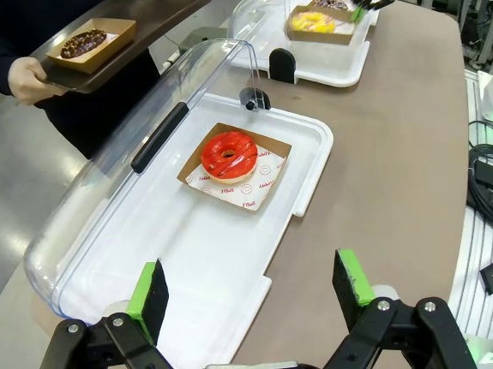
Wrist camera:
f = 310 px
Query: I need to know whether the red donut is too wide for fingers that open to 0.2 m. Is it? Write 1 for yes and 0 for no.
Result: 0
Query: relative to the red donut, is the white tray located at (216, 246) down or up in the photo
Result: down
